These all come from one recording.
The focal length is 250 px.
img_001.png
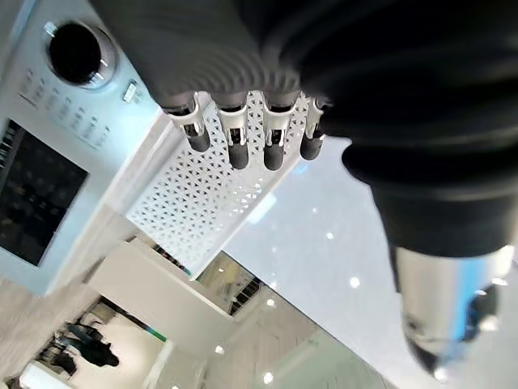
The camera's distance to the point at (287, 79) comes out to 0.073 m.
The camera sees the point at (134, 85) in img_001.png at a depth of 0.254 m.
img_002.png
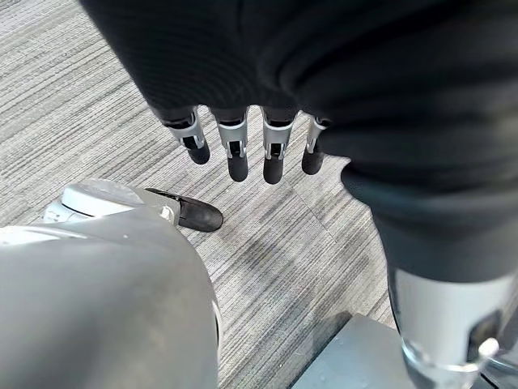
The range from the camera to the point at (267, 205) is 0.574 m.
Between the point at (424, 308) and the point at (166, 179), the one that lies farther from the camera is the point at (166, 179).
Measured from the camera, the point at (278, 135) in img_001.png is 0.166 m away.
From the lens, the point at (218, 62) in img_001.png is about 0.073 m away.
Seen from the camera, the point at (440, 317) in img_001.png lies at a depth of 0.103 m.
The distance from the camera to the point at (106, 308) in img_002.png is 0.109 m.
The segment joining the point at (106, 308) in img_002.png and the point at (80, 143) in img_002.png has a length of 0.538 m.
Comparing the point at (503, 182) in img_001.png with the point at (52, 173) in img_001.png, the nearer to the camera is the point at (503, 182) in img_001.png.
